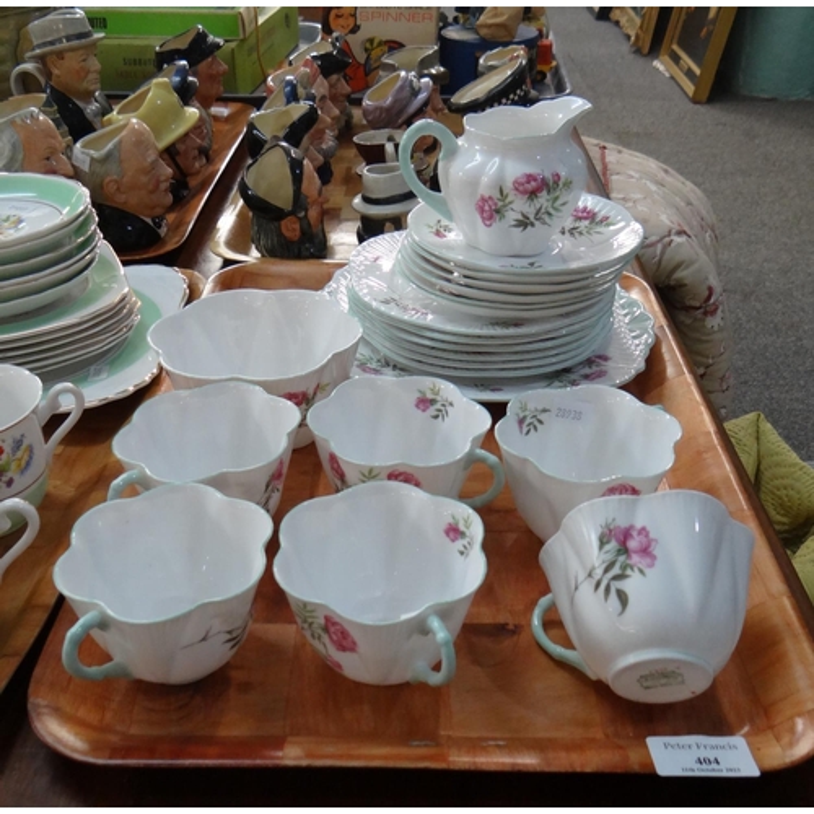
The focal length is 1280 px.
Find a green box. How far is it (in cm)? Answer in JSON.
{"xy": [233, 54], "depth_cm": 136.8}
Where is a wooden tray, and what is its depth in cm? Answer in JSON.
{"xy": [334, 207], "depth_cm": 115.7}
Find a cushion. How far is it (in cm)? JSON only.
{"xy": [678, 256], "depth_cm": 115.8}
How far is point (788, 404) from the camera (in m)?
1.467
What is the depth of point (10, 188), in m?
0.926
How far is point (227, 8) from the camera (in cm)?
133.6
